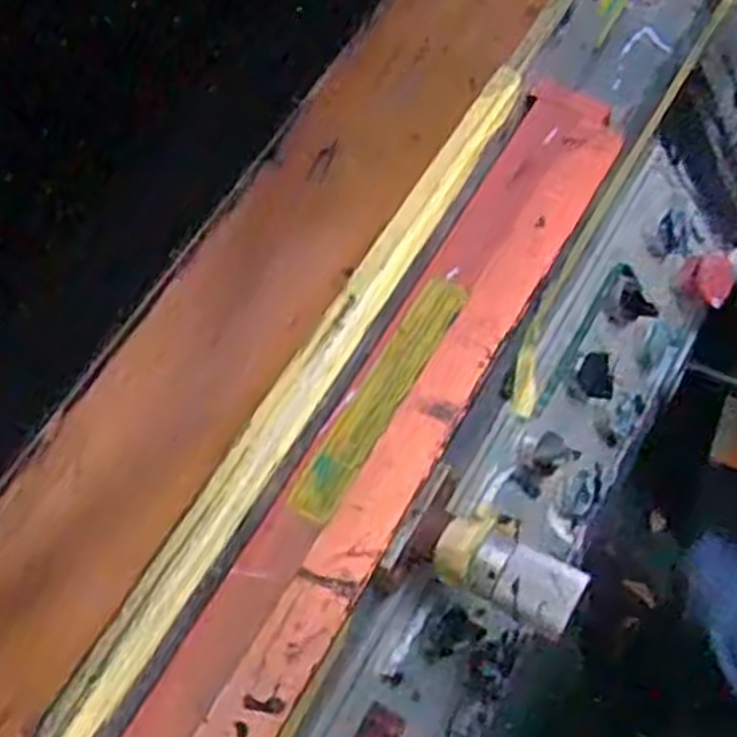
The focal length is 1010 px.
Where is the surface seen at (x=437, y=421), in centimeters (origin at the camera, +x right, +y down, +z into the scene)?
(3.0, 2.3, 43.6)

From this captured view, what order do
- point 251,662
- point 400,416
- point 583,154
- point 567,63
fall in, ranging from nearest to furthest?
point 251,662 < point 400,416 < point 583,154 < point 567,63

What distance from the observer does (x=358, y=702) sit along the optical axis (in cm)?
52.7

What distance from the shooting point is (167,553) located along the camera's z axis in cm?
40.3

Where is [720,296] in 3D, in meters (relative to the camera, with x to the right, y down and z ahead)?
(0.233, -0.048, 0.648)

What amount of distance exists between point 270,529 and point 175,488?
1.79 inches

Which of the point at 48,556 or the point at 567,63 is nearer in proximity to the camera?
the point at 48,556

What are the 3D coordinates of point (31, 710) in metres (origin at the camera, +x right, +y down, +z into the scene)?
(-0.123, 0.125, 0.390)

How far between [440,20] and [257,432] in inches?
9.37

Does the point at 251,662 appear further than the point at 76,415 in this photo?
No

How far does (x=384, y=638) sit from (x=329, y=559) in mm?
134

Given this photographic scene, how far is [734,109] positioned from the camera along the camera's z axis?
694 mm

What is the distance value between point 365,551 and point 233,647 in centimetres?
6.2

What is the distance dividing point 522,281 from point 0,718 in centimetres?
27.4

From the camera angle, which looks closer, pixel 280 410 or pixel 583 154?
pixel 280 410

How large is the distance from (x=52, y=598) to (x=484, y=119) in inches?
11.25

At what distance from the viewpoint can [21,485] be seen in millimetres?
426

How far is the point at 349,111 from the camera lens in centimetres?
49.2

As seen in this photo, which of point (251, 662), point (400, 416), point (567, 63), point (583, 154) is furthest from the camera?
point (567, 63)

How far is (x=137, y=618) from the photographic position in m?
0.393

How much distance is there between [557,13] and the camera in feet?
1.675

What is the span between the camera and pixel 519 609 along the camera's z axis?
1.567 ft

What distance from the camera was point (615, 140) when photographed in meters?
0.496
